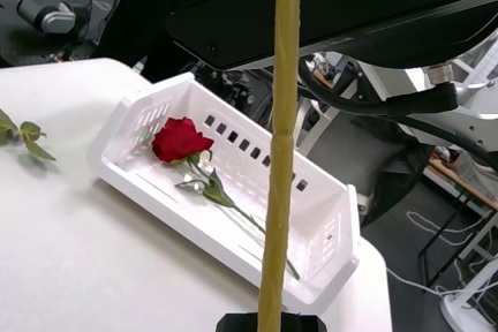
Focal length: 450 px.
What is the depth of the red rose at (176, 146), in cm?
73.0
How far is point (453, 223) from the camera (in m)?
4.219
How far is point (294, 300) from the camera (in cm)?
56.4
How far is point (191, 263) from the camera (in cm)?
56.9
